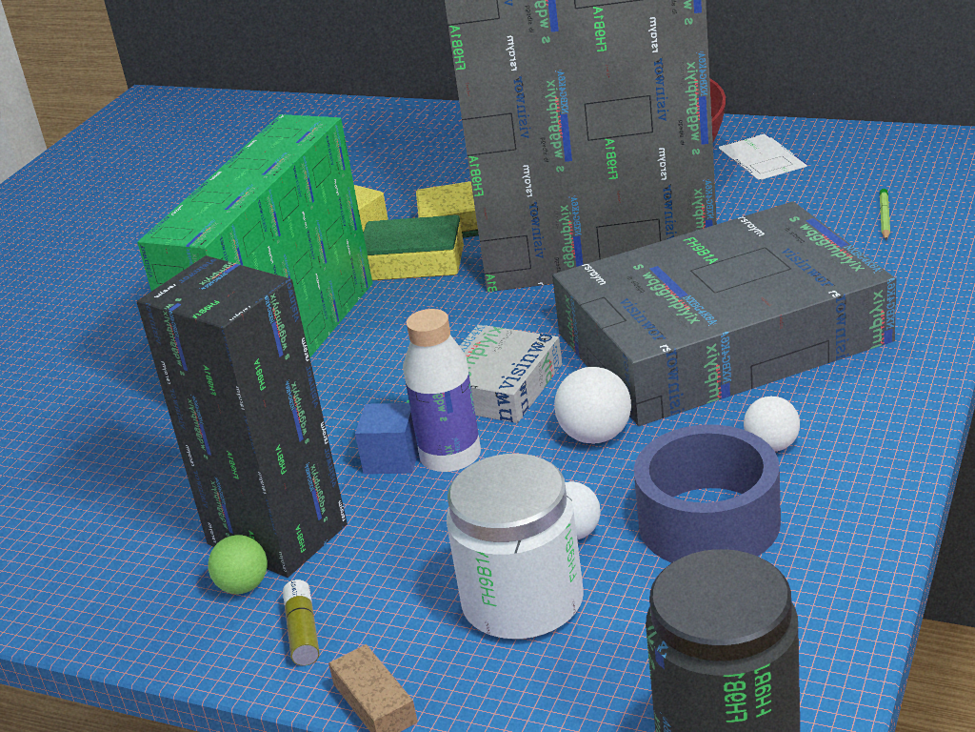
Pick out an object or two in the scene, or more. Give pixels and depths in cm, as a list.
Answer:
- box (508, 369): 118.5 cm

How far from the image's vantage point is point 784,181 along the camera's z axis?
1448 mm

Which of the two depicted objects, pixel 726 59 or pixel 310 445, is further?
pixel 726 59

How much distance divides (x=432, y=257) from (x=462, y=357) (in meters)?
0.285

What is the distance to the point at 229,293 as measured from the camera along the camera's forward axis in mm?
975

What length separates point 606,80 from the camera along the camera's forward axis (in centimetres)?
123.8

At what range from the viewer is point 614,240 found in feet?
4.327

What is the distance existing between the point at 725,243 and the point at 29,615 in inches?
23.99

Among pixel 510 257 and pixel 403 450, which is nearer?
pixel 403 450

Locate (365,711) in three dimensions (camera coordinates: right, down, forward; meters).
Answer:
(-0.073, 0.207, 0.912)

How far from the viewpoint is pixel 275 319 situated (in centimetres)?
97.8

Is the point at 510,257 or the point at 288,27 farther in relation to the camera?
the point at 288,27

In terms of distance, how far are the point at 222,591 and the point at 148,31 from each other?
0.977m

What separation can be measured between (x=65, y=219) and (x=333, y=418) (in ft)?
1.714

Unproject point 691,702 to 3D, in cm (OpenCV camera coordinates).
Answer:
(10.8, 17.8, 80.5)

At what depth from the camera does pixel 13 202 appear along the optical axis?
1629 mm

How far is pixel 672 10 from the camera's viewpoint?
1208 millimetres

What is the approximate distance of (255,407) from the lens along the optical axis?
982mm
